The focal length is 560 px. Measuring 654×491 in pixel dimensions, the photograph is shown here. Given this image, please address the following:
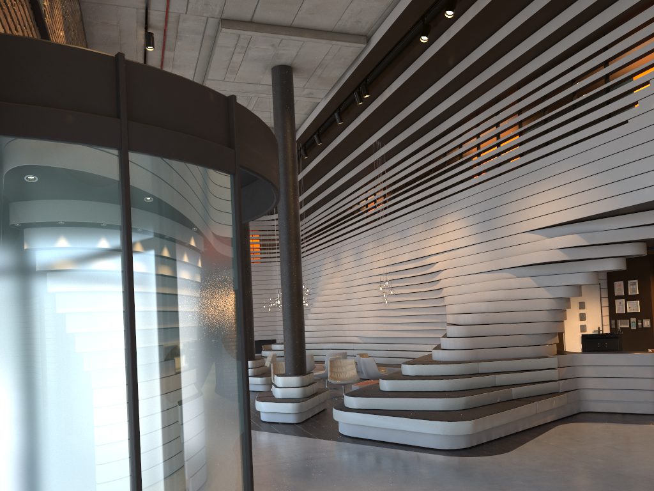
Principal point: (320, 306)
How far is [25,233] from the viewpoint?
2097 millimetres

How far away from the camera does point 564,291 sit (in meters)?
8.59

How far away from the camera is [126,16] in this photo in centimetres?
814

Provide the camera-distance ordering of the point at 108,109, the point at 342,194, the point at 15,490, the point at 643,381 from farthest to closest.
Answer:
the point at 342,194
the point at 643,381
the point at 108,109
the point at 15,490

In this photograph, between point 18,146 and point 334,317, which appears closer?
point 18,146

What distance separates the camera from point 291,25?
860 cm

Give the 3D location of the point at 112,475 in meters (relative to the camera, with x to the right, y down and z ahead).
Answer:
(-0.82, 0.67, 2.22)

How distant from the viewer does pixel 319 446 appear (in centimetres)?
728

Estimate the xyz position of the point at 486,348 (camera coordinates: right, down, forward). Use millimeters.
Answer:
(2594, 650, 8806)

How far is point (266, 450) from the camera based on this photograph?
7206 millimetres

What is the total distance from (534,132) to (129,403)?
26.9 feet

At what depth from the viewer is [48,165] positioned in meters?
2.14

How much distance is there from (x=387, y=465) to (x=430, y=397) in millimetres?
1495

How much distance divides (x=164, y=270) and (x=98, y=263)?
0.92 ft

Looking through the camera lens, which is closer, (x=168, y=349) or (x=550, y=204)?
(x=168, y=349)

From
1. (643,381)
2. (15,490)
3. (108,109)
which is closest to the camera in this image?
(15,490)

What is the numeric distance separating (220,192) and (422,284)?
10617 mm

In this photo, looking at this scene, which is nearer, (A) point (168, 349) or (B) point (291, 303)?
(A) point (168, 349)

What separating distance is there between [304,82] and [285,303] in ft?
13.7

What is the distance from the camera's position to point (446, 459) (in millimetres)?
6329

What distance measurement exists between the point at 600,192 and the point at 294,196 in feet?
15.4

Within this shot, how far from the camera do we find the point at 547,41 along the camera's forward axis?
26.1ft

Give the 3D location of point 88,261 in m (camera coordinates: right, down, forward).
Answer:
(-0.91, -0.17, 2.20)
